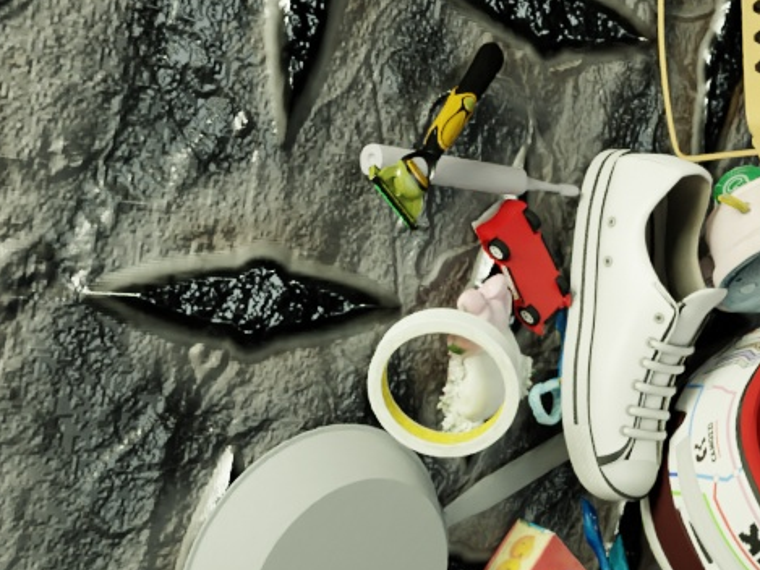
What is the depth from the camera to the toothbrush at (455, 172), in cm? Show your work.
Opposite edges: (359, 164), (578, 186)
Actual span parallel to the image plane ≈ 13.9 cm
Span in the image = √((578 - 359)² + (186 - 164)²) = 220 px
Focal length ≈ 1490 px
Distance from the camera = focal length × actual span / span in the image = 1490 × 13.9 / 220 = 94.1 cm
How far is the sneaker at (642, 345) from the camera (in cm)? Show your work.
Opposite edges: (660, 152), (625, 499)
Actual span parallel to the image plane ≈ 24.0 cm
Span in the image = √((660 - 625)² + (499 - 152)²) = 349 px
Distance from the camera = focal length × actual span / span in the image = 1490 × 24.0 / 349 = 102.5 cm
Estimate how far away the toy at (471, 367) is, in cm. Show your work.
Opposite edges: (500, 271), (475, 428)
Actual span parallel to the image plane ≈ 10.3 cm
Span in the image = √((500 - 475)² + (428 - 271)²) = 159 px
Distance from the camera = focal length × actual span / span in the image = 1490 × 10.3 / 159 = 96.5 cm
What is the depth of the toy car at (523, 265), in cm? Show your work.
Opposite edges: (494, 205), (553, 323)
Actual span parallel to the image plane ≈ 8.8 cm
Span in the image = √((553 - 494)² + (323 - 205)²) = 132 px
Distance from the camera = focal length × actual span / span in the image = 1490 × 8.8 / 132 = 99.3 cm
